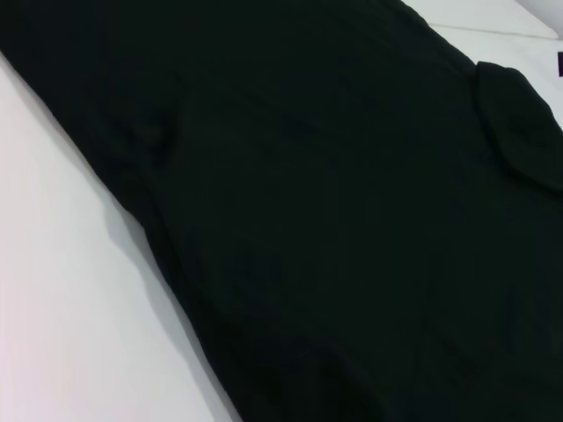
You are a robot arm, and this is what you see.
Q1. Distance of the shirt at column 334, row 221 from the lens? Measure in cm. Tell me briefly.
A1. It's roughly 31.6 centimeters from the lens.

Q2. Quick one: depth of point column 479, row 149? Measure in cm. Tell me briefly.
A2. It's 46.3 centimeters away.

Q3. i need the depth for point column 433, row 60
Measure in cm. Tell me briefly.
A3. Estimated at 55.3 centimeters.

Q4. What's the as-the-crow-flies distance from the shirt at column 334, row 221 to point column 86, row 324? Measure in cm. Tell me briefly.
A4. Around 15.5 centimeters, point to point.

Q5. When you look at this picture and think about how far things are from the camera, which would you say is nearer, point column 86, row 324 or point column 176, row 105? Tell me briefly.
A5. It looks like point column 86, row 324 is nearer.

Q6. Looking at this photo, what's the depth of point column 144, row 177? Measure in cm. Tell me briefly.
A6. The depth is 27.6 centimeters.

